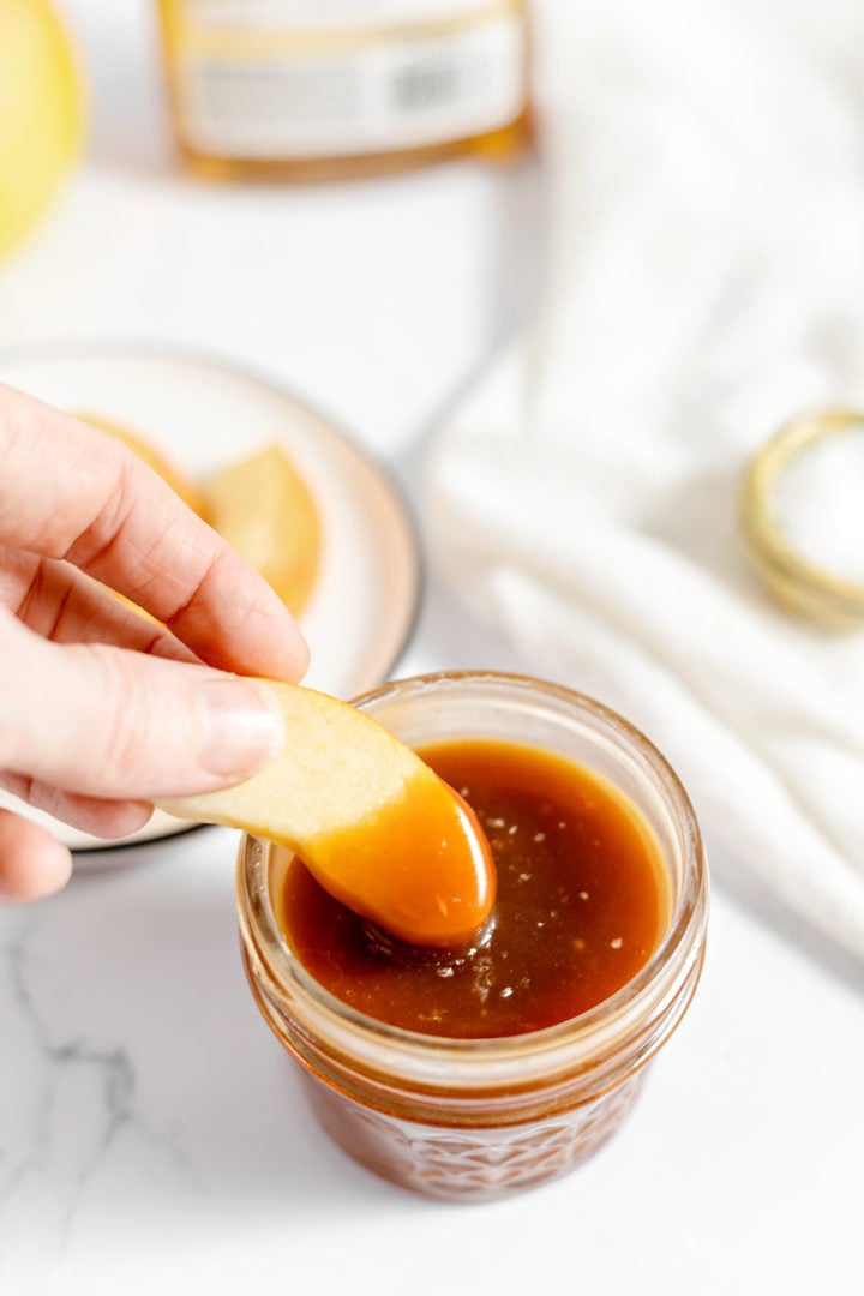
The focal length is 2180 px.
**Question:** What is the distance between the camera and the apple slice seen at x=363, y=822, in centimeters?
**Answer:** 31.4 centimeters.

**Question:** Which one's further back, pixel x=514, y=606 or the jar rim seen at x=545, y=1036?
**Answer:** Pixel x=514, y=606.

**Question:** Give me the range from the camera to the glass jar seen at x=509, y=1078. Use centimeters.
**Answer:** 29.9 centimeters.

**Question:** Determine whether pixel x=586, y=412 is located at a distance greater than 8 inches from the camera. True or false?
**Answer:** True.

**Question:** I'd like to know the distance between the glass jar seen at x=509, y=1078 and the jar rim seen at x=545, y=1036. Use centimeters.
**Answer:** 0.8 centimeters.

